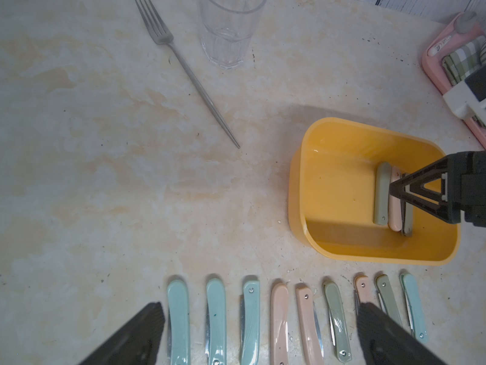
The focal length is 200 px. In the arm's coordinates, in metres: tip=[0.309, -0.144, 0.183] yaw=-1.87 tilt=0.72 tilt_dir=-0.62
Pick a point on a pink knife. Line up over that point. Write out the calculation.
Pink knife: at (395, 217)
Spot straight below the gripper: (214, 260)
Error right in the image ≈ 0.274 m
Error up in the image ≈ 0.053 m
Image right, in the arm's axes = (cos(yaw), sin(yaw)) = (cos(-1.87), sin(-1.87)) = (-0.295, -0.956)
Image up, in the arm's axes = (-sin(yaw), cos(yaw)) = (0.956, -0.295)
Move = error right · image right + error up · image up = 0.274 · (-0.295, -0.956) + 0.053 · (0.956, -0.295) = (-0.030, -0.278) m
Target = tip + move = (0.309, -0.144) + (-0.030, -0.278) = (0.279, -0.422) m
Distance to move = √((-0.030)² + (-0.278)²) = 0.280 m
Lined up before moving (within 0.02 m)? 0.280 ≥ 0.02, so no
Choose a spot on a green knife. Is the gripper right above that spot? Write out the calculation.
Green knife: at (381, 192)
Spot straight below the gripper: (214, 260)
Error right in the image ≈ 0.254 m
Error up in the image ≈ 0.089 m
Image right, in the arm's axes = (cos(yaw), sin(yaw)) = (cos(-1.87), sin(-1.87)) = (-0.295, -0.956)
Image up, in the arm's axes = (-sin(yaw), cos(yaw)) = (0.956, -0.295)
Move = error right · image right + error up · image up = 0.254 · (-0.295, -0.956) + 0.089 · (0.956, -0.295) = (0.010, -0.269) m
Target = tip + move = (0.309, -0.144) + (0.010, -0.269) = (0.319, -0.413) m
Distance to move = √(0.010² + (-0.269)²) = 0.269 m
Lined up (within 0.02 m)? 0.269 ≥ 0.02, so no
